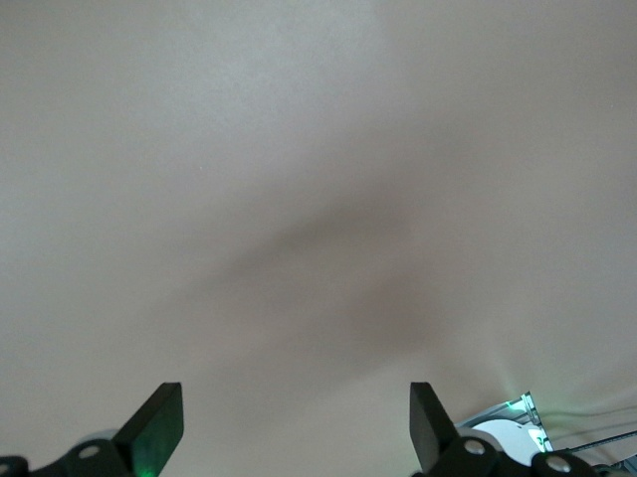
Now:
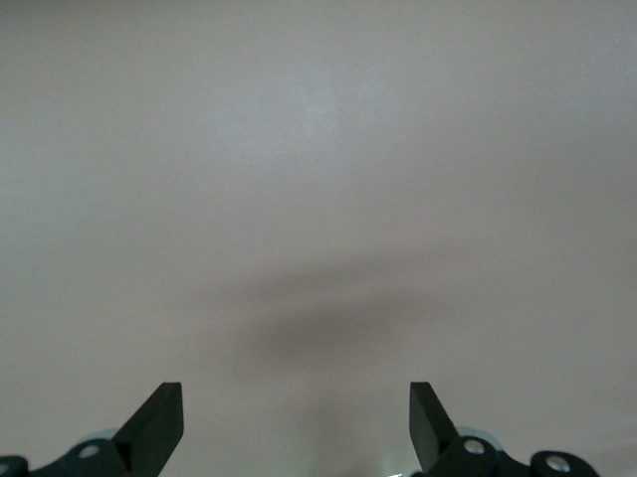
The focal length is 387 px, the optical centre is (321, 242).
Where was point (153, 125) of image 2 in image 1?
[161, 104]
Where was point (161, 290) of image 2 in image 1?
[234, 292]
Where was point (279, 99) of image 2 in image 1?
[304, 22]
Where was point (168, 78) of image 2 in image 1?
[158, 36]
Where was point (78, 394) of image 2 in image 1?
hidden
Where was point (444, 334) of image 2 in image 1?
[551, 240]
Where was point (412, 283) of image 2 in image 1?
[507, 197]
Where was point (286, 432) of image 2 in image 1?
[406, 390]
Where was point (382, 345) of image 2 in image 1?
[487, 272]
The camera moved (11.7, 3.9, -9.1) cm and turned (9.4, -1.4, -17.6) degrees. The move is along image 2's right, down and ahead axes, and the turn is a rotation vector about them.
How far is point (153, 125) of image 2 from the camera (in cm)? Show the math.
Match in image 1: (161, 104)
Lens distortion: small
Corrected for the turn = (161, 104) rotated by (-9.4, 1.4, 17.6) degrees = (216, 135)
Parallax in x = 216 - 153 = 63 px
Pixels from centre = 216 - 321 = -105 px
Depth = (focal length * move right - pixels from centre * move ahead) / parallax = (387 * 11.7 - (-105) * (-9.1)) / 63 = (4527.9 - 955.5) / 63 = 3572.4 / 63 = 56.7 cm
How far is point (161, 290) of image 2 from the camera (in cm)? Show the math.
Match in image 1: (234, 292)
Lens distortion: small
Corrected for the turn = (234, 292) rotated by (-9.4, 1.4, 17.6) degrees = (220, 329)
Parallax in x = 220 - 161 = 59 px
Pixels from centre = 220 - 321 = -101 px
Depth = (focal length * move right - pixels from centre * move ahead) / parallax = (387 * 11.7 - (-101) * (-9.1)) / 59 = (4527.9 - 919.1) / 59 = 3608.8 / 59 = 61.2 cm
